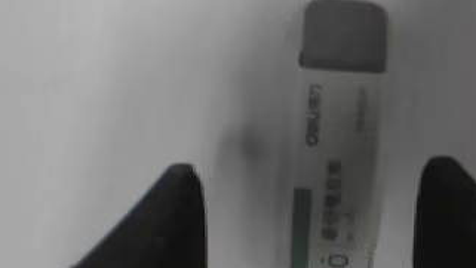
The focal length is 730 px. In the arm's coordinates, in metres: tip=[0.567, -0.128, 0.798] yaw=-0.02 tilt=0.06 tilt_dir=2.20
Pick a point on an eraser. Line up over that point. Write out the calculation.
Eraser: pixel (335, 162)
Spot straight below the gripper: (314, 180)
Offset right in the picture ≈ 0.004 m
Offset up in the picture ≈ 0.004 m
Picture right, in the arm's axes = (cos(yaw), sin(yaw)) = (cos(-0.02), sin(-0.02)) = (1.000, -0.020)
Picture up, in the arm's axes = (-sin(yaw), cos(yaw)) = (0.020, 1.000)
Move = offset right × picture right + offset up × picture up = 0.004 × (1.000, -0.020) + 0.004 × (0.020, 1.000) = (0.004, 0.004) m
Goal = tip + move = (0.567, -0.128) + (0.004, 0.004) = (0.571, -0.124) m
Distance to move = √(0.004² + 0.004²) = 0.006 m
Lined up before the move (within 0.02 m)? 0.006 < 0.02, so yes
